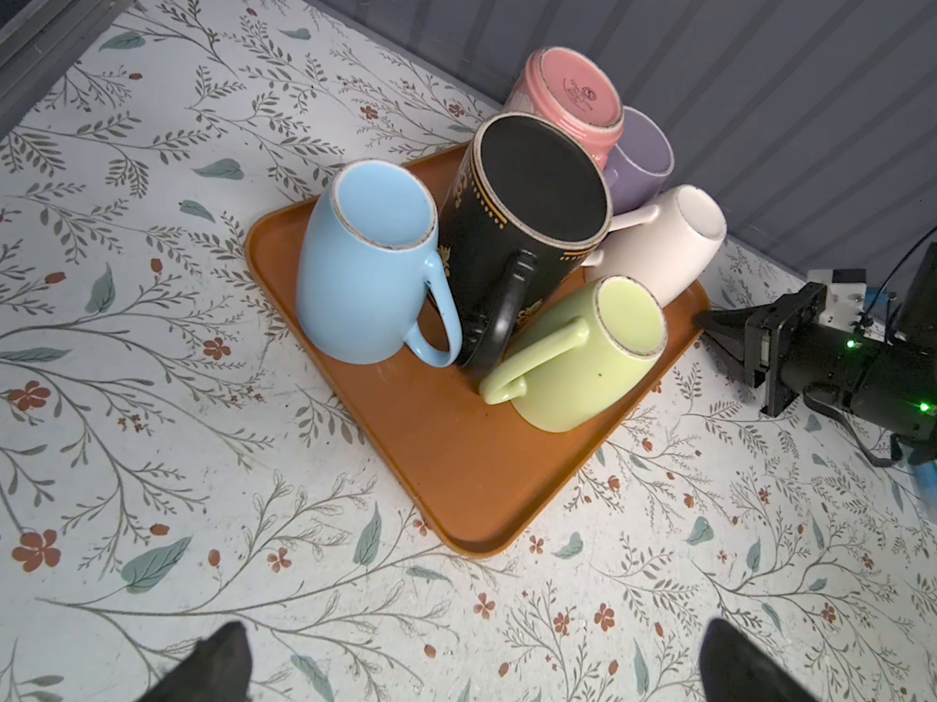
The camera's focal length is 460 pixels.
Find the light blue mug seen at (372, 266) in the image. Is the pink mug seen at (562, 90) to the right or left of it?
right

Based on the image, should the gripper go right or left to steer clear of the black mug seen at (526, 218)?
left

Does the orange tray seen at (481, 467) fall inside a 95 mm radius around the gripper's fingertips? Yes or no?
No.

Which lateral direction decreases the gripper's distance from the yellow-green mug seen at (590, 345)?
right

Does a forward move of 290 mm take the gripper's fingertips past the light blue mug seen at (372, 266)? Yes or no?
Yes.

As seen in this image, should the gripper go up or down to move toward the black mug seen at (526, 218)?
up

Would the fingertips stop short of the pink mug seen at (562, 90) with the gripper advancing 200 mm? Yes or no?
Yes.

